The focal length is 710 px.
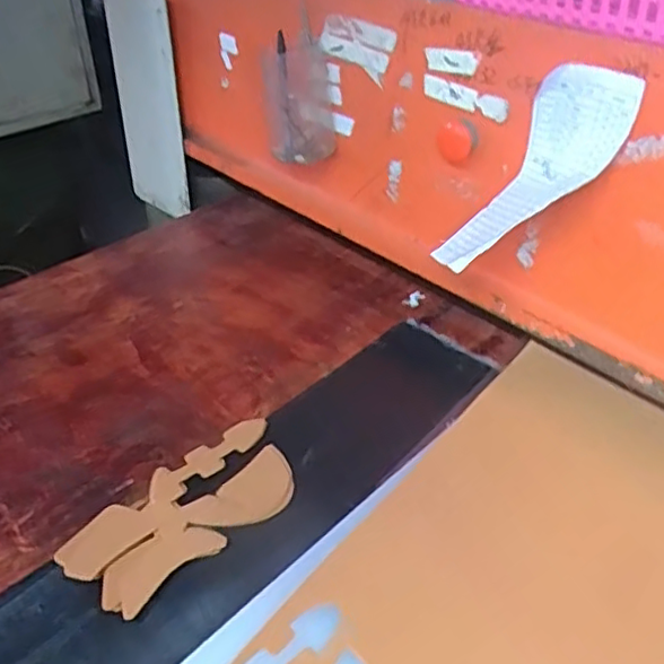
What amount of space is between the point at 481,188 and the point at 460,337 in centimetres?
19.0

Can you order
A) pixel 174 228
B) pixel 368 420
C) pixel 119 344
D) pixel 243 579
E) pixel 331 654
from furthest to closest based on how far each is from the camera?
pixel 174 228 > pixel 119 344 > pixel 368 420 > pixel 243 579 > pixel 331 654

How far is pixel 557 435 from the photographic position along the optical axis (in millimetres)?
625

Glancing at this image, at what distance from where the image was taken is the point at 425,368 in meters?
0.723

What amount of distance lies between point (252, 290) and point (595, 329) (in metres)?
0.430

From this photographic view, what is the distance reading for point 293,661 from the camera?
0.475 metres

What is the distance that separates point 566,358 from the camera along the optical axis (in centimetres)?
66.7

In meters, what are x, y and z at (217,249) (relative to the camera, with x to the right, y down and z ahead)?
(-0.156, -0.113, 0.960)

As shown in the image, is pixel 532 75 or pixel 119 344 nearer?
pixel 532 75

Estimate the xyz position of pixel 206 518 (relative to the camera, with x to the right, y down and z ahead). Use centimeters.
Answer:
(-10.6, 15.7, 59.4)

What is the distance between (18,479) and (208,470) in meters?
0.175

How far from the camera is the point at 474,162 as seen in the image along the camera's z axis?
0.661 m

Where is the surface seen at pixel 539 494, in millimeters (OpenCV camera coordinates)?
(169, 132, 576)

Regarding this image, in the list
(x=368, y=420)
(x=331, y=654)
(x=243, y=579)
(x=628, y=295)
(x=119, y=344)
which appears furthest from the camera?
(x=119, y=344)

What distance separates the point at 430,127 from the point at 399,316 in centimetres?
23.5

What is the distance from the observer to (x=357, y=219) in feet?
2.666

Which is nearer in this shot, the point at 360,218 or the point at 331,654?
the point at 331,654

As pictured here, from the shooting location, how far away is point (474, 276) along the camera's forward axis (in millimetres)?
691

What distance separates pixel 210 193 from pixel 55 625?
72.0 centimetres

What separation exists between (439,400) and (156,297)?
387 millimetres

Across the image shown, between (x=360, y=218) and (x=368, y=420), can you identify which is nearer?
(x=368, y=420)

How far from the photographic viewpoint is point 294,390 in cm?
73.0

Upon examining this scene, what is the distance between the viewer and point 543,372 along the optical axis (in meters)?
0.683
